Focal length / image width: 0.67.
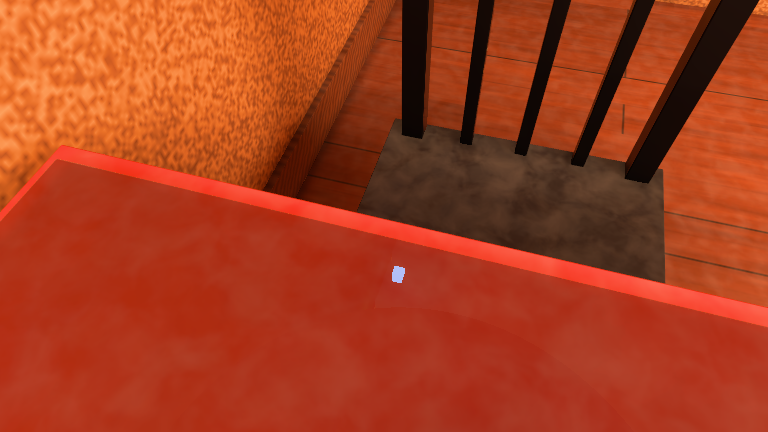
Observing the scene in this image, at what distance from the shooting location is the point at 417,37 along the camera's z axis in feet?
2.33

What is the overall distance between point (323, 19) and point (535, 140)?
2.224ft

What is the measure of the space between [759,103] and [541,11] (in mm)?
755

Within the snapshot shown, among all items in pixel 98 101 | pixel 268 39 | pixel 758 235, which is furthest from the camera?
pixel 758 235

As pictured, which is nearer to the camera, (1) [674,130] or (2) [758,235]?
(1) [674,130]

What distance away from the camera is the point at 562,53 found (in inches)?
67.73

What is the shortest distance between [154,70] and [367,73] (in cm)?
99.2

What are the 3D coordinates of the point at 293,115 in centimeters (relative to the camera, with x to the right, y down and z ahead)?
(-22.7, -25.2, 129.9)

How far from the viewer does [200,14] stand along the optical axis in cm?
84.5

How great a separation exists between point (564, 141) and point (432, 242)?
3.864 feet

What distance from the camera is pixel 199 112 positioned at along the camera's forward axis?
2.963 feet

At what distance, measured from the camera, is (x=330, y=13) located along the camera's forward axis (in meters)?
1.39

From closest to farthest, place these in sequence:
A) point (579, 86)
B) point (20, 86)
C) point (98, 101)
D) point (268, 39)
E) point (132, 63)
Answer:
point (20, 86), point (98, 101), point (132, 63), point (268, 39), point (579, 86)

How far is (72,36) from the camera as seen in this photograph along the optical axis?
2.023ft

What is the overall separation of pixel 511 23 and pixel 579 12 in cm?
25.8

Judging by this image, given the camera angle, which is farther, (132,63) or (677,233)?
(677,233)

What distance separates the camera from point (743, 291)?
119.1 centimetres

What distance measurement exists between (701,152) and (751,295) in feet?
1.47

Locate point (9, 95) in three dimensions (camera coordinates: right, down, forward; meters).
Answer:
(-0.403, -0.130, 0.556)

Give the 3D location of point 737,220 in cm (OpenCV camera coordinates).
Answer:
(89.4, 1.1, 130.7)

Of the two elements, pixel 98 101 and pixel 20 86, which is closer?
pixel 20 86

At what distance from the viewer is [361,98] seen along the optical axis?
1.61m

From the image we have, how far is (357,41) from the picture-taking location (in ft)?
5.24
